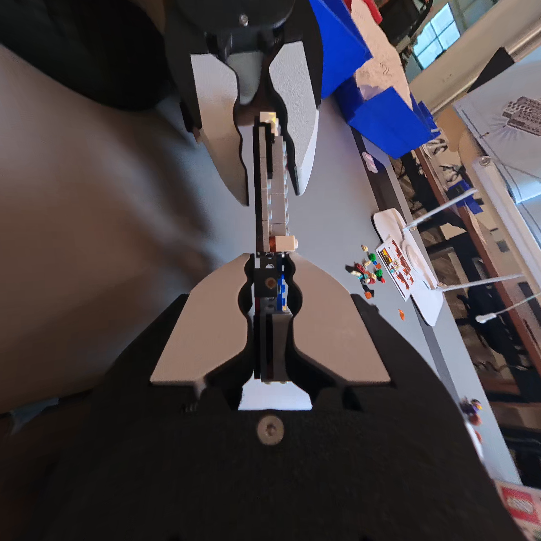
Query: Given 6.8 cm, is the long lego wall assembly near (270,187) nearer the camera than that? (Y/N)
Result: N
